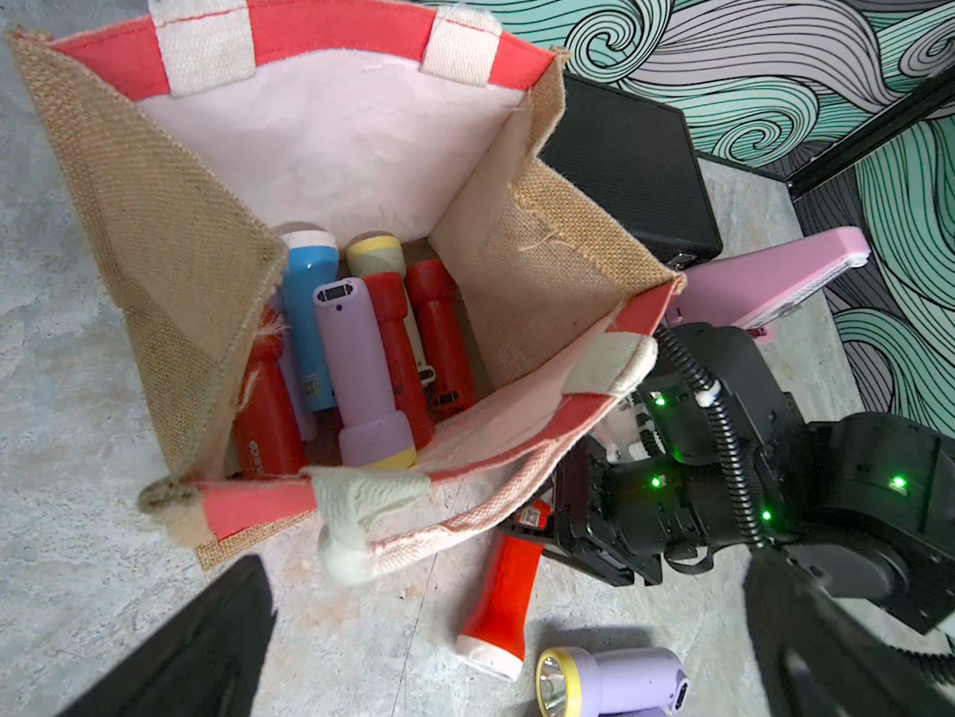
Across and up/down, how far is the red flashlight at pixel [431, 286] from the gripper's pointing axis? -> The in-plane displacement from the gripper axis to the red flashlight at pixel [431, 286] amounts to 63 mm to the left and 93 mm down.
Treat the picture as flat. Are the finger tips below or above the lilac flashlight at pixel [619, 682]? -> The finger tips appear above the lilac flashlight at pixel [619, 682] in the picture.
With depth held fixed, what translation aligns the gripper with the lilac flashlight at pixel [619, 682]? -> 85 mm to the right and 323 mm down to line up with the lilac flashlight at pixel [619, 682].
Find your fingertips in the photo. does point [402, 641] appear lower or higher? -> Point [402, 641] is lower in the photo.
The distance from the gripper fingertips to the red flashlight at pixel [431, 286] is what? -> 323 mm in a straight line.
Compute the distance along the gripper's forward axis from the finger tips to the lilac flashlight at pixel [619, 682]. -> Looks like 140 mm.
